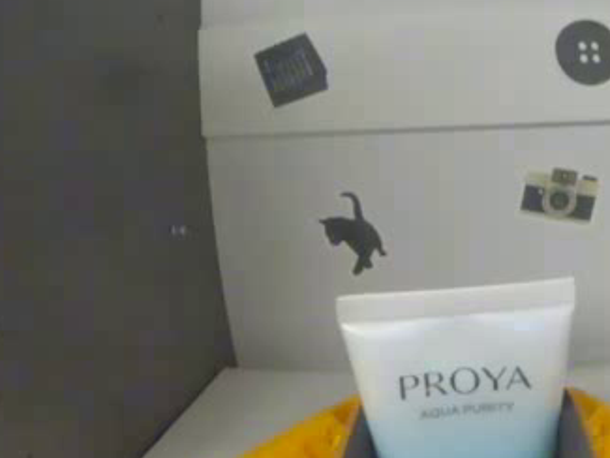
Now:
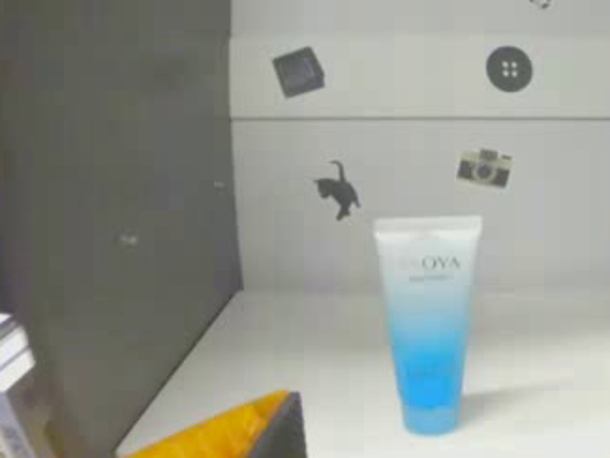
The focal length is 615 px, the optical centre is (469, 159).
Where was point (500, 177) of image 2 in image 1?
[581, 207]
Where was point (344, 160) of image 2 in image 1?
[360, 191]
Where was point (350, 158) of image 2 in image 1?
[368, 188]
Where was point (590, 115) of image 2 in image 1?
out of view
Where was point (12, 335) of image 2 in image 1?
out of view
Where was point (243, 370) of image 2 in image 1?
out of view
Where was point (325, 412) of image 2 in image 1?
out of view
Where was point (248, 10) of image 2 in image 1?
out of view
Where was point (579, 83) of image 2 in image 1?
out of view
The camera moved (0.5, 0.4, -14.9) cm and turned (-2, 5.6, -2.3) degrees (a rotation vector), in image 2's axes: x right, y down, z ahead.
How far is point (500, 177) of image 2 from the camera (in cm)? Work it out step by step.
Same point in image 1: (581, 207)
Lens distortion: too large to triangulate
Depth ≈ 50.7 cm
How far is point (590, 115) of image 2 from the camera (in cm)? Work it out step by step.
Same point in image 1: out of view, so can't triangulate
Depth ≈ 51.0 cm
